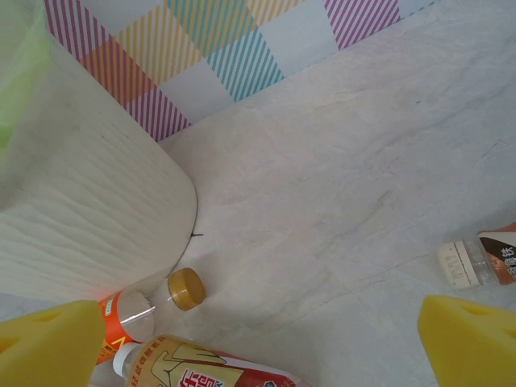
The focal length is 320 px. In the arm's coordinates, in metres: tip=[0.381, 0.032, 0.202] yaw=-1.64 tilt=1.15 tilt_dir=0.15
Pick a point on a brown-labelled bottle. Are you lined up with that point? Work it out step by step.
Brown-labelled bottle: at (479, 258)
Spot straight below the gripper: (374, 381)
Offset right in the image ≈ 0.089 m
Offset up in the image ≈ 0.065 m
Image right, in the arm's axes = (cos(yaw), sin(yaw)) = (cos(-1.64), sin(-1.64)) = (-0.069, -0.998)
Image up, in the arm's axes = (-sin(yaw), cos(yaw)) = (0.998, -0.069)
Move = offset right × image right + offset up × image up = 0.089 × (-0.069, -0.998) + 0.065 × (0.998, -0.069) = (0.059, -0.093) m
Target = tip + move = (0.381, 0.032) + (0.059, -0.093) = (0.440, -0.061) m
Distance to move = √(0.059² + (-0.093)²) = 0.110 m
Lined up (within 0.02 m)? 0.110 ≥ 0.02, so no
